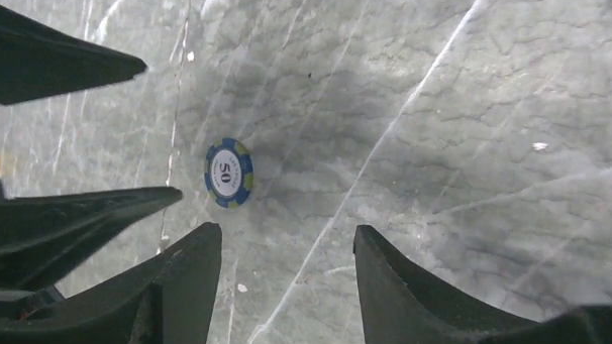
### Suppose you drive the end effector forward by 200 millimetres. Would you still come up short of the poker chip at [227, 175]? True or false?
false

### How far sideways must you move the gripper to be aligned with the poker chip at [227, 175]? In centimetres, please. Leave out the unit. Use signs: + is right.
-3.7

